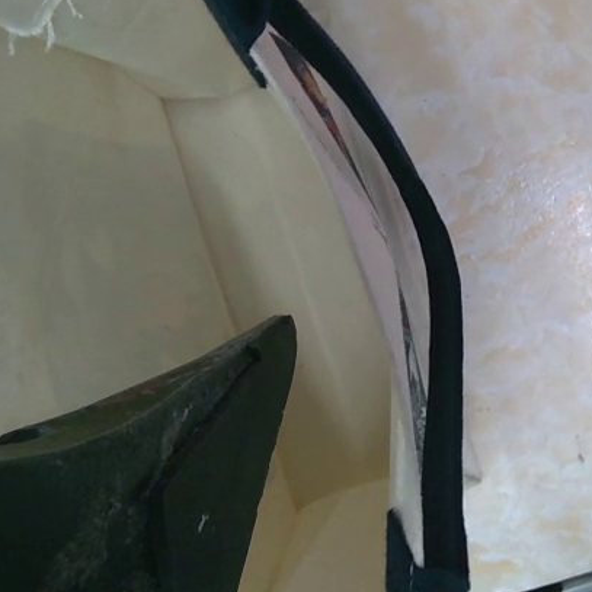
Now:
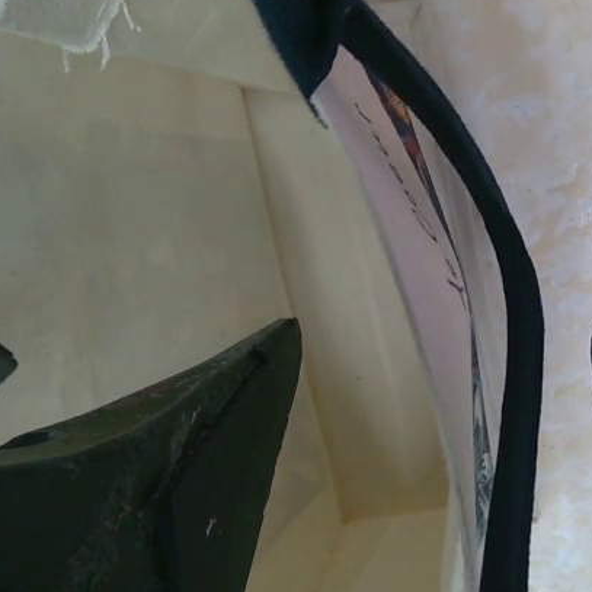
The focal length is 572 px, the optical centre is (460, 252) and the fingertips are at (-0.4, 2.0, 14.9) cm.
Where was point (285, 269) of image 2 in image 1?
[220, 267]
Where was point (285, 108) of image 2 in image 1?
[204, 113]
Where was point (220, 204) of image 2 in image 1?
[149, 204]
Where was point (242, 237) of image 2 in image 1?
[174, 236]
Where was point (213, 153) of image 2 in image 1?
[140, 158]
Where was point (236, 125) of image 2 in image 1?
[159, 133]
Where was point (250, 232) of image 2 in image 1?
[182, 231]
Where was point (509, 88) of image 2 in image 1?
[417, 84]
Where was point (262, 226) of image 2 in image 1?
[193, 226]
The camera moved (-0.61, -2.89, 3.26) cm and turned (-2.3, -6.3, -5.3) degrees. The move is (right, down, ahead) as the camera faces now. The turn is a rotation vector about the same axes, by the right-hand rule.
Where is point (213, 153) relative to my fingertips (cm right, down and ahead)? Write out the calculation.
Same point in image 1: (140, 158)
Lens distortion: small
Corrected for the turn = (140, 158) rotated by (2.3, 6.3, 5.3) degrees = (226, 115)
Disparity in y = 115 - 153 = -38 px
Pixels from centre = 115 - 252 = -137 px
Depth = (focal length * move down - pixels from centre * move ahead) / disparity = (572 * (-2.89) - (-137) * 3.26) / (-38) = (-1653.08 - (-446.62)) / (-38) = -1206.46 / (-38) = 31.7 cm
Right of the camera ≈ -13.8 cm
Down from the camera ≈ -5.5 cm
From the fingertips = (right, down, depth) - fingertips = (-13.8, -5.5, 31.7) - (-0.4, 2.0, 14.9) = (-13.4, -7.5, 16.8) cm
Between the fingers? no
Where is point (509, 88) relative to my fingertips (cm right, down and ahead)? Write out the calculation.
Same point in image 1: (417, 84)
Lens distortion: small
Corrected for the turn = (417, 84) rotated by (2.3, 6.3, 5.3) degrees = (497, 59)
Disparity in y = 59 - 88 = -29 px
Pixels from centre = 59 - 252 = -193 px
Depth = (focal length * move down - pixels from centre * move ahead) / disparity = (572 * (-2.89) - (-193) * 3.26) / (-29) = (-1653.08 - (-629.18)) / (-29) = -1023.9 / (-29) = 35.3 cm
Right of the camera = (x - centre x) * depth / focal length = (509 - 460) * 35.3 / 572 = 3.0 cm
Down from the camera = (y - centre y) * depth / focal length = (88 - 252) * 35.3 / 572 = -10.1 cm
From the fingertips = (right, down, depth) - fingertips = (3.0, -10.1, 35.3) - (-0.4, 2.0, 14.9) = (3.4, -12.1, 20.4) cm
Between the fingers? no
